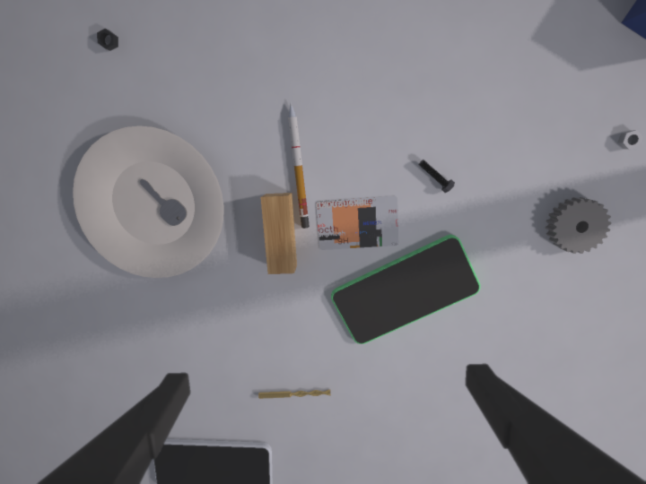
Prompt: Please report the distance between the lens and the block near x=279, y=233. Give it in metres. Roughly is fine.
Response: 0.39 m

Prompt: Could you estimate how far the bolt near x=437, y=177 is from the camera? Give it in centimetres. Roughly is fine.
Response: 39 cm

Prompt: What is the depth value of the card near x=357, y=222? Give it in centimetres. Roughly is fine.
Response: 41 cm

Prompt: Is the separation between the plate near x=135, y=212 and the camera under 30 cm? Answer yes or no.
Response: no

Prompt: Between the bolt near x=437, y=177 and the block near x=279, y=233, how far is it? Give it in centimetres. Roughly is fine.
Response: 17 cm

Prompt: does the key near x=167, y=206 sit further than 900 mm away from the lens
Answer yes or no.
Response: no

